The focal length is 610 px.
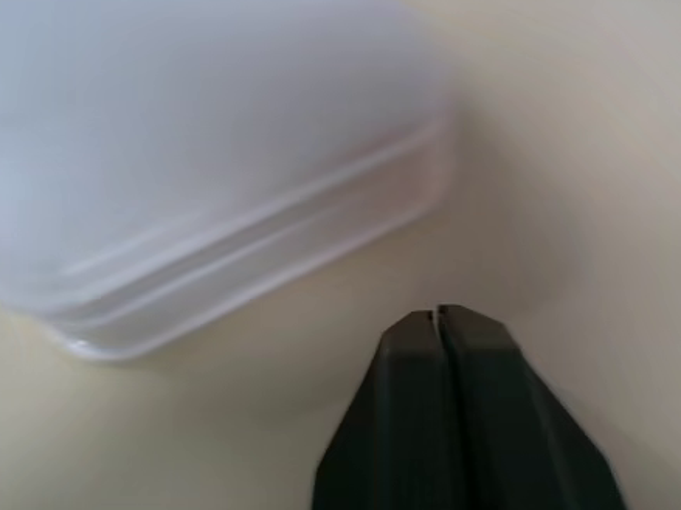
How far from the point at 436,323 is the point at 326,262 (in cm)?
3.2

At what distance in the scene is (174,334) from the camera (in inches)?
4.12

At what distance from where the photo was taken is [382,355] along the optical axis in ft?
0.238

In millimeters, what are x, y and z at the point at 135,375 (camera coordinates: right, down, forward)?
(-34, 20, 104)

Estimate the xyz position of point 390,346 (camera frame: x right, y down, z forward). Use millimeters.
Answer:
(6, 11, 74)

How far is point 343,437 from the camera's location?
66 millimetres

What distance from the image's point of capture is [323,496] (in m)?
0.062

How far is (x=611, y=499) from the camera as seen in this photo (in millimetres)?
59

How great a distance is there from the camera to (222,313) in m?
0.106

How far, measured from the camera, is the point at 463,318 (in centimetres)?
8.2

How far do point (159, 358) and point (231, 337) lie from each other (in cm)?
1.3

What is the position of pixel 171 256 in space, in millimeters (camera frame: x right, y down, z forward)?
(-24, 0, 89)

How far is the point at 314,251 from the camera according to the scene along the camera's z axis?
0.347 ft

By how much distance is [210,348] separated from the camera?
0.104m

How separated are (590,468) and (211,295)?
0.210ft
